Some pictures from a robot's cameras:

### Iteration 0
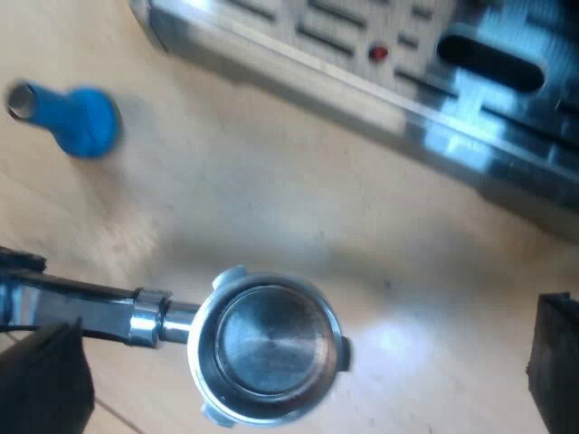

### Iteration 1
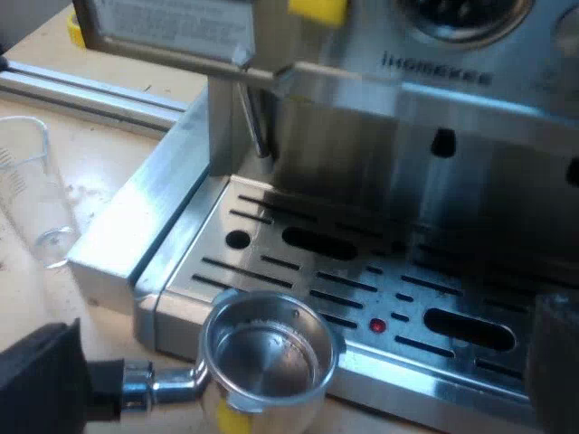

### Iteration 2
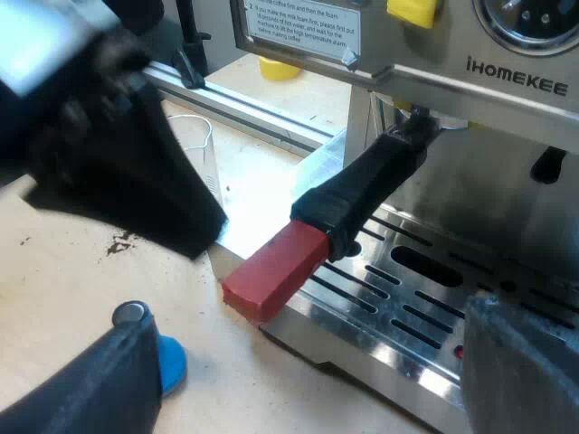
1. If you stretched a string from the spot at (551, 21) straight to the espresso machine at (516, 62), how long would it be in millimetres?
~20 millimetres
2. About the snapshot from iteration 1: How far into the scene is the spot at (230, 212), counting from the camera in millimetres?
Roughly 416 millimetres.
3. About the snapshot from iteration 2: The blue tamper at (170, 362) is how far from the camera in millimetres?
It's 394 millimetres away.
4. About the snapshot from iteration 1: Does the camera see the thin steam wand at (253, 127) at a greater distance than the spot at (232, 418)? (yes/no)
Yes
